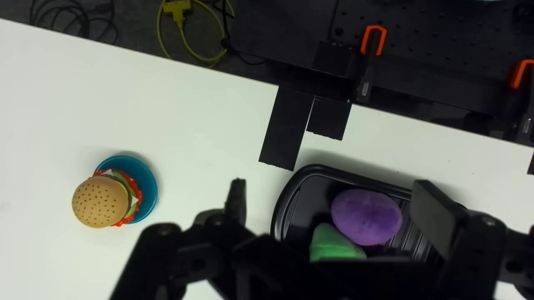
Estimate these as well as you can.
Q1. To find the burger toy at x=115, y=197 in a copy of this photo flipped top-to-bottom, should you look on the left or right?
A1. left

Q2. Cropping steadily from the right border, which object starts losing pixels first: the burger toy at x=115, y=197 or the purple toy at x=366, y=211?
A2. the purple toy

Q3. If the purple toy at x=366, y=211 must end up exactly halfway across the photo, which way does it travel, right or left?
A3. left

